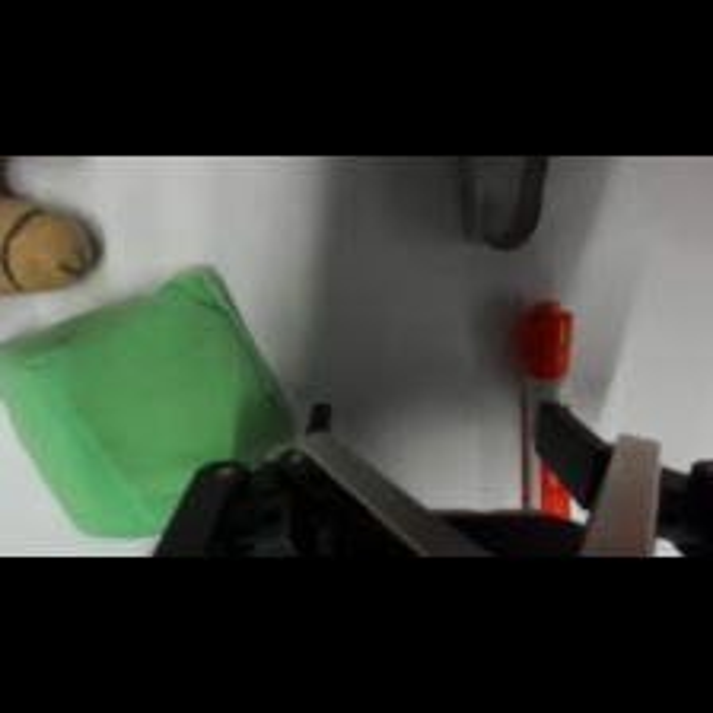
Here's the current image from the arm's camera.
> At what distance from the camera does the green cloth-like block at (x=135, y=399) appear in centimetres? Digits only.
12.8
> Of the spot at pixel (x=268, y=183) and the spot at pixel (x=405, y=354), which is a longer way from the camera?
spot at pixel (x=405, y=354)
> Which is closer to where the photo was taken from, the spot at pixel (x=619, y=253) or the spot at pixel (x=52, y=466)?
spot at pixel (x=52, y=466)
> I want to know how far the red pen at (x=545, y=367) is from the camera. [centimetres] Digits only.
15.4
> Measure the green cloth-like block at (x=135, y=399) to the red pen at (x=545, y=367), straight line. [centimetres] Digits only.
15.1
> What's the distance from my viewpoint to the spot at pixel (x=49, y=393) in centimetres? Digits only.
11.5
> Could you estimate how far the spot at pixel (x=23, y=202) is from the camera in centimetres? Digits only.
13.0
> Estimate the distance between the camera and the spot at pixel (x=211, y=507). [centimetres] Digits only.
8.8
